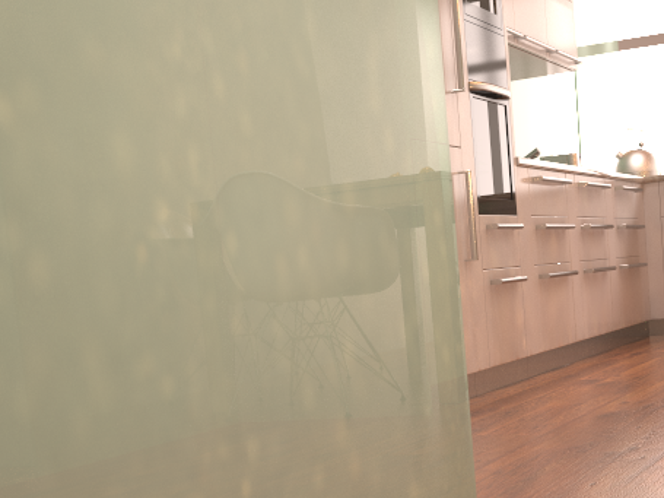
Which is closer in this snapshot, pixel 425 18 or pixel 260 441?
pixel 260 441

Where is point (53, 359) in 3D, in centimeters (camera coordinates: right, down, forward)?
(-26, 10, 118)

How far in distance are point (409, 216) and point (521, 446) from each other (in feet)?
4.79

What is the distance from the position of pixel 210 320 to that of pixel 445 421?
72 cm

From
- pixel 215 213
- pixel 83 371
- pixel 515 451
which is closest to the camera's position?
pixel 83 371

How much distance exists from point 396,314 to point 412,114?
0.33 m

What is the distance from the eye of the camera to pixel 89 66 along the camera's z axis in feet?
4.22

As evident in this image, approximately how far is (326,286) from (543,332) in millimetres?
3902

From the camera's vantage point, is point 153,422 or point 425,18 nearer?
point 153,422

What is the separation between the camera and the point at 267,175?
5.22 ft

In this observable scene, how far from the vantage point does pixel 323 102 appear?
1.75m

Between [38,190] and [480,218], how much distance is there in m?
3.77

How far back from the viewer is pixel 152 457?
1.31m

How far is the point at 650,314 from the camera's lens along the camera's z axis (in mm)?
7375

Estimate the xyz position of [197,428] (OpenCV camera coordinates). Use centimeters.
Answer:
(-15, 19, 139)

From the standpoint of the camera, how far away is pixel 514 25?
21.4ft

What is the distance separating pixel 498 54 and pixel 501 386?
51.1 inches

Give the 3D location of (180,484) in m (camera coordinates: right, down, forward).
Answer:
(-0.16, 0.25, 1.35)

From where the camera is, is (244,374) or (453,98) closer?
(244,374)

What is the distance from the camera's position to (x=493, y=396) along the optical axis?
15.3ft

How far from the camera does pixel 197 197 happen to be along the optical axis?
144cm

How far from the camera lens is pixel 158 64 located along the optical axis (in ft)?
4.59

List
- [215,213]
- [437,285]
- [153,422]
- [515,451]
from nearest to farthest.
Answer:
[153,422] < [215,213] < [437,285] < [515,451]
